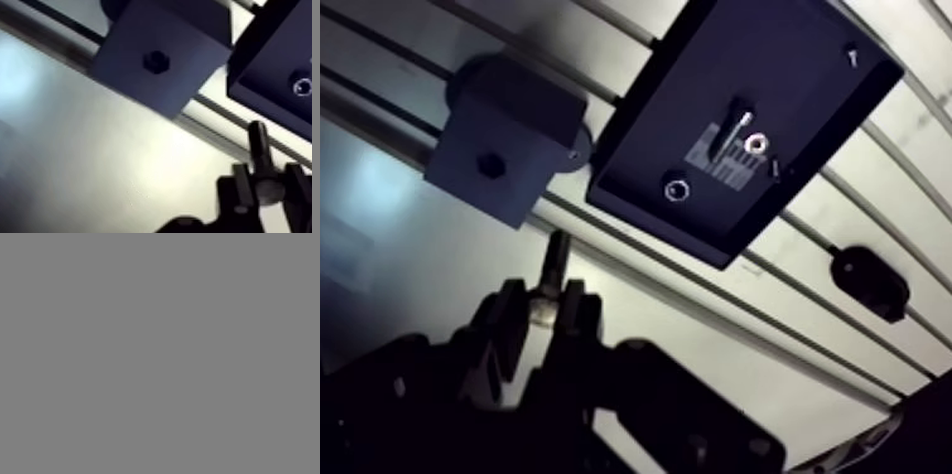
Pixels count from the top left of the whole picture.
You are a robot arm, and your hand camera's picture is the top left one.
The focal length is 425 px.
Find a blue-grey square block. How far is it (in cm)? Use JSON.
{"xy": [184, 20], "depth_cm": 26.6}
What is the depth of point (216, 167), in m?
0.427
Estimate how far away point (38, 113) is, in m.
0.395
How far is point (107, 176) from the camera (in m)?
0.447
